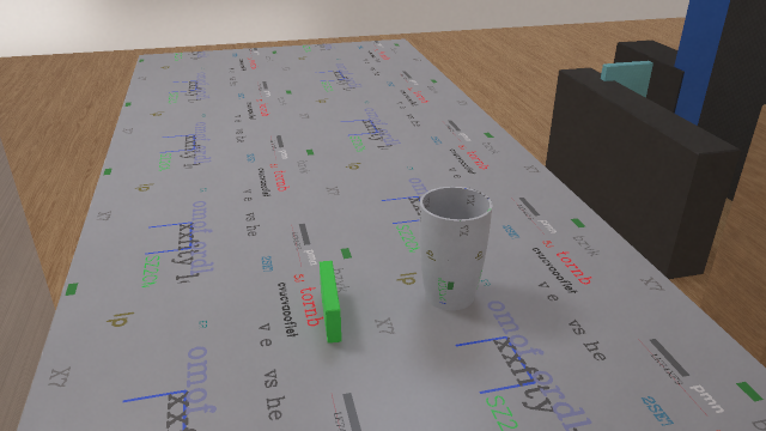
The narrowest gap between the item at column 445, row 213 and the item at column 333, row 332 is 7.3 cm.
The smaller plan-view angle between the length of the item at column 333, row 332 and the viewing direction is 9°.
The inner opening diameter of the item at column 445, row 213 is 5.4 cm.
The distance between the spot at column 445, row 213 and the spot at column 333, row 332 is 14.0 cm.
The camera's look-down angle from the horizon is 30°.
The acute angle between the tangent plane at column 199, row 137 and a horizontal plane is 0°.
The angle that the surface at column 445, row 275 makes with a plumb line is 6°.
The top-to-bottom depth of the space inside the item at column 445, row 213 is 9.0 cm.
